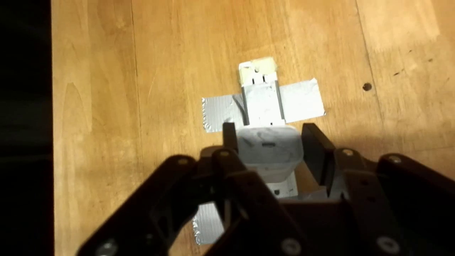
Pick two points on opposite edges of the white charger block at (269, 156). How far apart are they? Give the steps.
Real size ≈ 3.9 cm
Edge pixels: (269, 126), (269, 182)
Apparent size = 182 - 126 = 56 px
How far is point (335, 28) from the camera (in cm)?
32.6
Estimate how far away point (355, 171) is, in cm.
10.8
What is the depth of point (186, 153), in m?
0.350
